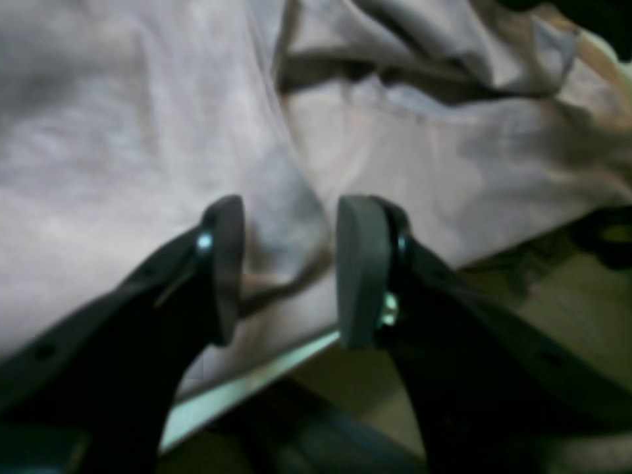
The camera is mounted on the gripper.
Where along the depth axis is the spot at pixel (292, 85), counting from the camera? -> Looks like 0.144m.
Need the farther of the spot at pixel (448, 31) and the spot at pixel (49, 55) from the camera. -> The spot at pixel (448, 31).
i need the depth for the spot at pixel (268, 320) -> The camera is 0.119m from the spot at pixel (268, 320).
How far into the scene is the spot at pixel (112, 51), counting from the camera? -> It's 0.100m away.
